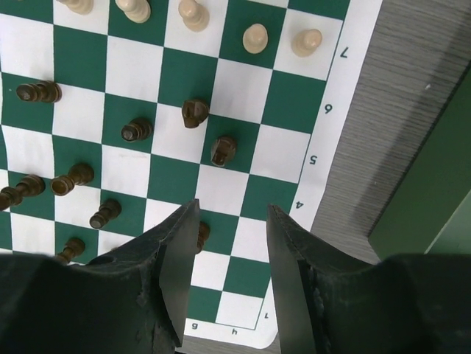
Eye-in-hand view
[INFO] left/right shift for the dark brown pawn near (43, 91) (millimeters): left 124
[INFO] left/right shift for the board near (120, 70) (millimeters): left 77
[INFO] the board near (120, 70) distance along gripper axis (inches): 3.8
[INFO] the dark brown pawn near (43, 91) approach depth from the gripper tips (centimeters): 7.9
